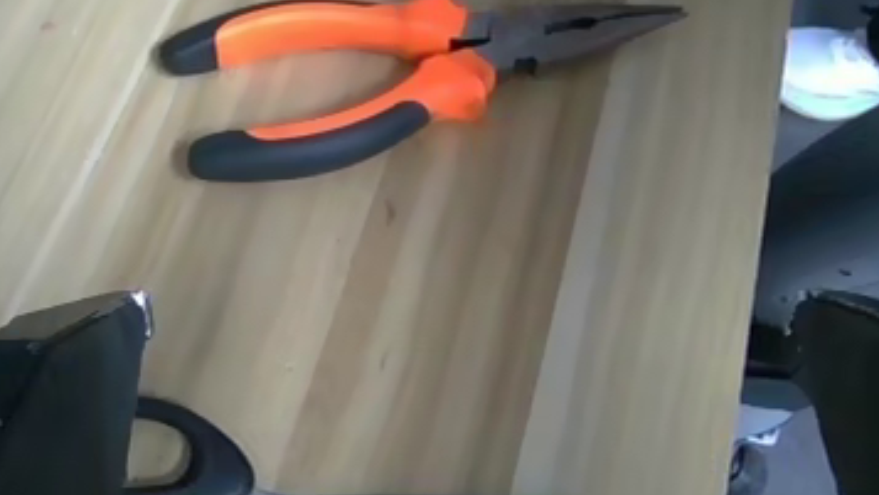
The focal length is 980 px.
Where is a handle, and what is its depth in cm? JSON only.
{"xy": [451, 87], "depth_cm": 28.0}
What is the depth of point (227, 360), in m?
0.253
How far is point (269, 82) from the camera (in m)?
0.293
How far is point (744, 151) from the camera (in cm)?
29.4
